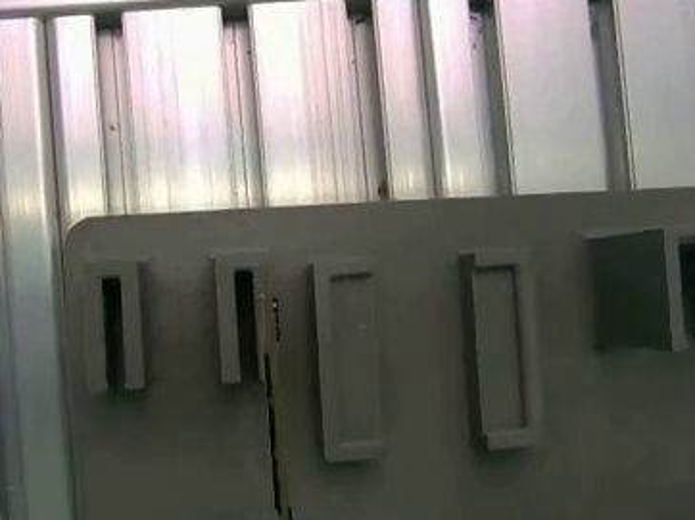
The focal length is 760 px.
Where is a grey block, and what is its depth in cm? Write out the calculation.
Pixel: (498, 279)
Opposite edges: (494, 249), (510, 448)
Apparent size = sqrt((510 - 494)^2 + (448 - 249)^2) = 200 px
Real size: about 5.8 cm
Depth = focal length * real size / apparent size = 760 * 5.8 / 200 = 22.0 cm
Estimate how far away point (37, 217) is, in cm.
23.5
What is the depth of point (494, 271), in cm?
22.4
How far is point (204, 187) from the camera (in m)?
0.237
